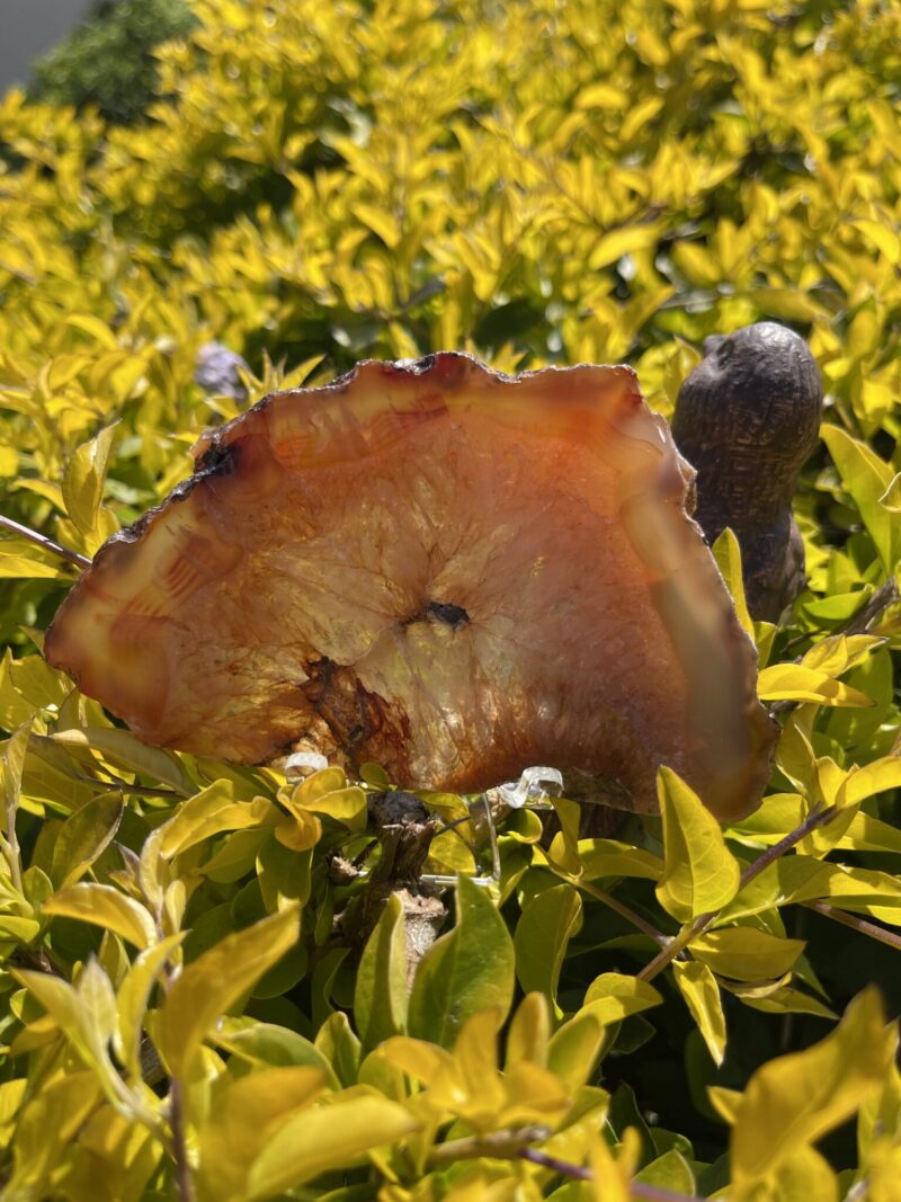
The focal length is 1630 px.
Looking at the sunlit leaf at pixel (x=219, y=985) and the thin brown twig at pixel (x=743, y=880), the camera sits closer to the sunlit leaf.
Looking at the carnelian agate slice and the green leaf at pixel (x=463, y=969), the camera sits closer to the green leaf.
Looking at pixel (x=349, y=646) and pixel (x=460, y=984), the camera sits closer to pixel (x=460, y=984).
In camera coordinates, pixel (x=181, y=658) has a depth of 28 cm.
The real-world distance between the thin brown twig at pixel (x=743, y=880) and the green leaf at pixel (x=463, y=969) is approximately 6 cm.
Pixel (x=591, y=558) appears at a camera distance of 28 cm.
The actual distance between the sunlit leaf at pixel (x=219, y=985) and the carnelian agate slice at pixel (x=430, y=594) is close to 10 cm.
